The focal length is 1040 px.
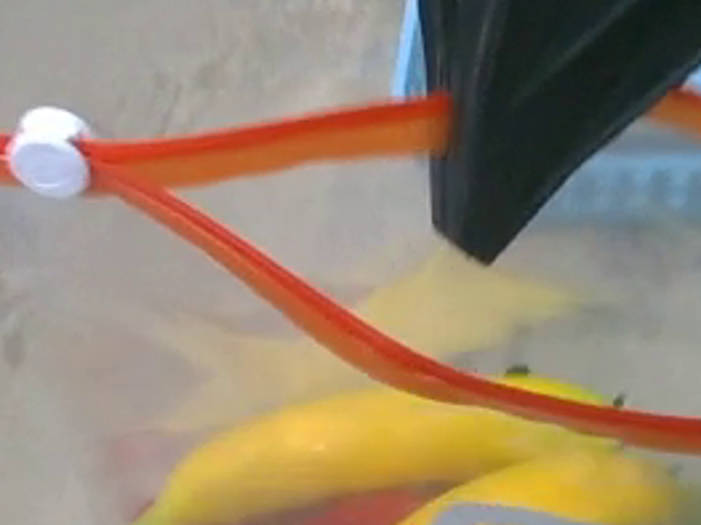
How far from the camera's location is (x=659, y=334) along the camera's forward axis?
44.4 centimetres

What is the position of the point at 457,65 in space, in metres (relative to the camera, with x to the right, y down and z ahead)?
(0.021, -0.039, 0.220)

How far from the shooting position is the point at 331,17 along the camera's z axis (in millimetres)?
580

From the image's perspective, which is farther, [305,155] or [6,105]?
[6,105]

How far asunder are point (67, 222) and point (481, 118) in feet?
1.178

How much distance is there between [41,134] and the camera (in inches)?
7.70

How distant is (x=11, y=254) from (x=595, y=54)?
15.08 inches

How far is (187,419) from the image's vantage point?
1.493ft

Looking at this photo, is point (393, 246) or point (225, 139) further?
point (393, 246)

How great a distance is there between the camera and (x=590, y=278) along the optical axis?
0.464 m

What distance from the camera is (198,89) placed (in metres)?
0.569

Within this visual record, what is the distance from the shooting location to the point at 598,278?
1.520ft

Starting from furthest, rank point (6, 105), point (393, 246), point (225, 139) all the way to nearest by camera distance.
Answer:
point (6, 105)
point (393, 246)
point (225, 139)

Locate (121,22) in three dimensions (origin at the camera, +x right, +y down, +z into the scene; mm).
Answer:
(-133, -137, 611)

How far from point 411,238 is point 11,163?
30.4 cm

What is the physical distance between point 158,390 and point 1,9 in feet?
0.979

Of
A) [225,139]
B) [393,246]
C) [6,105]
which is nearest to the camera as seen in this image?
[225,139]

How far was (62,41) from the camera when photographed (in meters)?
0.612

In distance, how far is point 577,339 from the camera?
44.9 cm

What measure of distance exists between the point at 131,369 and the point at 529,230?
193mm

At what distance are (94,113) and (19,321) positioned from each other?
5.19 inches

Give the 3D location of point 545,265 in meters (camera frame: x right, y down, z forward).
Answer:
(0.085, 0.002, 0.472)
